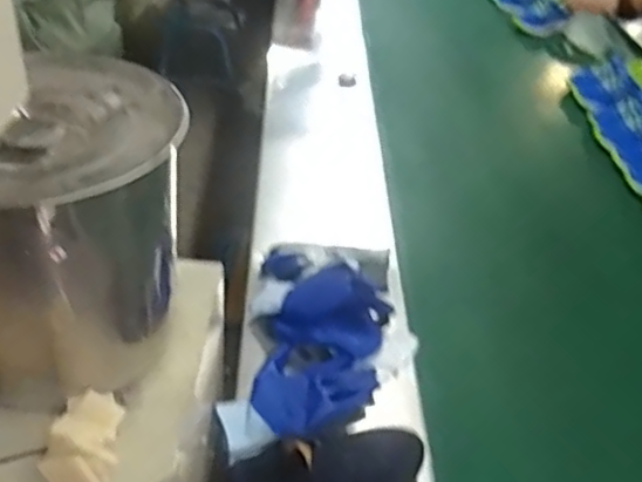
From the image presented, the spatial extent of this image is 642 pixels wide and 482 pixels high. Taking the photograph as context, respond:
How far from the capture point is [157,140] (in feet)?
1.968

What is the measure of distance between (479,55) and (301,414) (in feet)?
4.572

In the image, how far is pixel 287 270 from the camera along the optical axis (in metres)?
1.125

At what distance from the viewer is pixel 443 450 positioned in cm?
123.3

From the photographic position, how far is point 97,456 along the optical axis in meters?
0.595

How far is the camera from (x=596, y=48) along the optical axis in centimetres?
219.9

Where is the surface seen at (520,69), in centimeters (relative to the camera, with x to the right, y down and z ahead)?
(51.2, -44.0, 191.4)

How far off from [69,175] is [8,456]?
10.33 inches

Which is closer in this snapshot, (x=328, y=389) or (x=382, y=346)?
(x=328, y=389)

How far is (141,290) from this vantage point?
2.193 ft

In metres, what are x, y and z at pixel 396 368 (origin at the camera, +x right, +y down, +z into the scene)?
(0.099, 0.170, 0.973)

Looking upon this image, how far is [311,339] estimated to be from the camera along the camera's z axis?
3.277 feet

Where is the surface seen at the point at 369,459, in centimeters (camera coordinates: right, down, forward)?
(5.4, 24.5, 82.0)

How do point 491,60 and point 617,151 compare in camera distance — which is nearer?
point 617,151

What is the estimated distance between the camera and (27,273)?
57.0cm

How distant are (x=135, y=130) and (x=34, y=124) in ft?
0.293

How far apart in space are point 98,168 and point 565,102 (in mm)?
1424

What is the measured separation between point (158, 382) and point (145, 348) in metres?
0.047

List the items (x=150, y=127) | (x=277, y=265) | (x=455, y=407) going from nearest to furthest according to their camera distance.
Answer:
1. (x=150, y=127)
2. (x=277, y=265)
3. (x=455, y=407)

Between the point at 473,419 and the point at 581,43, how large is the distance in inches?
54.92

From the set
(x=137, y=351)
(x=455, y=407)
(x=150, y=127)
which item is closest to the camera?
(x=150, y=127)

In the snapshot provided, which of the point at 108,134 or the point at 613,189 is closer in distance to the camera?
the point at 108,134

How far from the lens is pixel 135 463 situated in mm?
639
